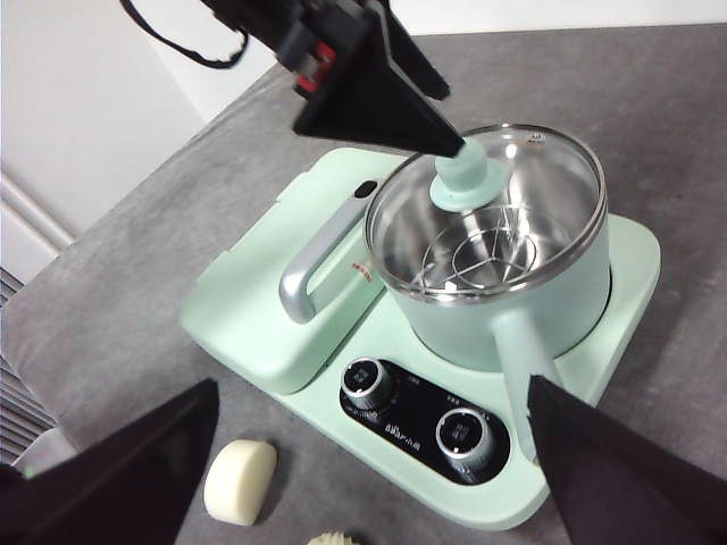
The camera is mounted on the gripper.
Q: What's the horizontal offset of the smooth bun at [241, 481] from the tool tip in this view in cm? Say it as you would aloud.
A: Left: ten centimetres
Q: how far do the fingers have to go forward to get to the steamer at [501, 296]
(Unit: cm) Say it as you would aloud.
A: Sixteen centimetres
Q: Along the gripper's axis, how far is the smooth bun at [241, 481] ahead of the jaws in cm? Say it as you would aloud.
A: Twenty-one centimetres
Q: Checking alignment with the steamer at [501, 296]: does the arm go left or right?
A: Right
